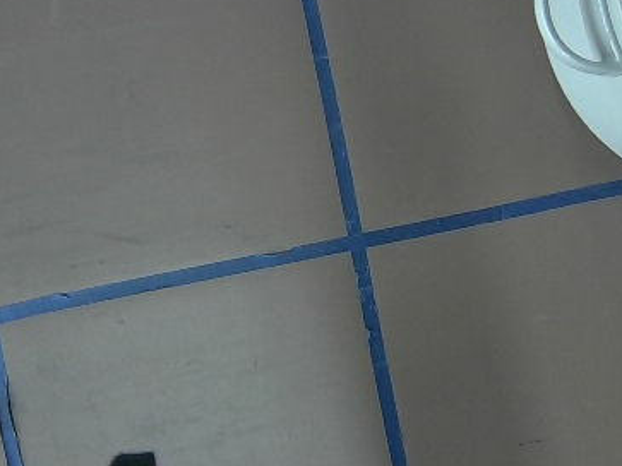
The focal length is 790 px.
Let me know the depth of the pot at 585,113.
0.471 metres.

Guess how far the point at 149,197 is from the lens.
0.508 metres.

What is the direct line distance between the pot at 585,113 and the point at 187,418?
0.314 metres.

